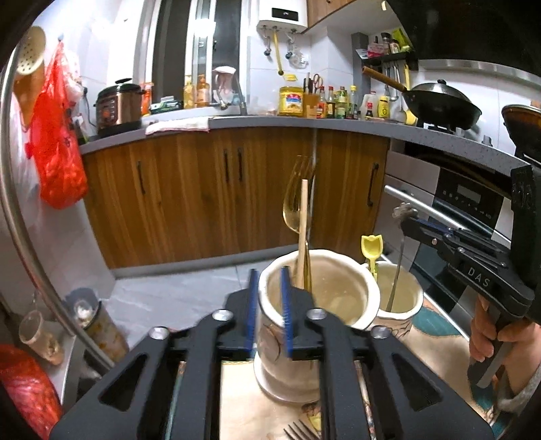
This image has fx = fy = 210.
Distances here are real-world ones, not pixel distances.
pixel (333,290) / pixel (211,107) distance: 143.1 cm
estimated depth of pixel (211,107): 122.2 cm
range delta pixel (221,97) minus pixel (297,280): 91.7 cm
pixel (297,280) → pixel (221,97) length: 126.3 cm
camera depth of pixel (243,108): 118.3 cm
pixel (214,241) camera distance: 106.2 cm
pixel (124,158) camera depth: 73.0 cm
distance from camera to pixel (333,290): 16.5 cm
